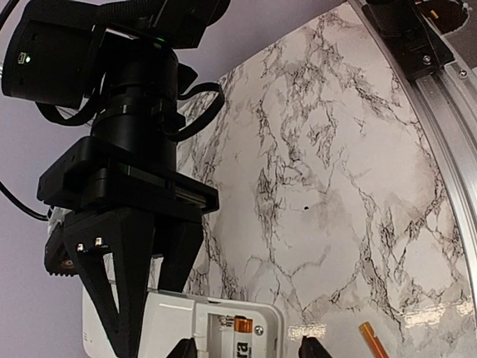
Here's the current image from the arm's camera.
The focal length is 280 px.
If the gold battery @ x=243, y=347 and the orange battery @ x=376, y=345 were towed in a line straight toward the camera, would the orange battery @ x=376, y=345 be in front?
no
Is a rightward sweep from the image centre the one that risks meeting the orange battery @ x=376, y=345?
yes
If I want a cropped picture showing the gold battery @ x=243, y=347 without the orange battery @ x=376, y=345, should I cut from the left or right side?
right
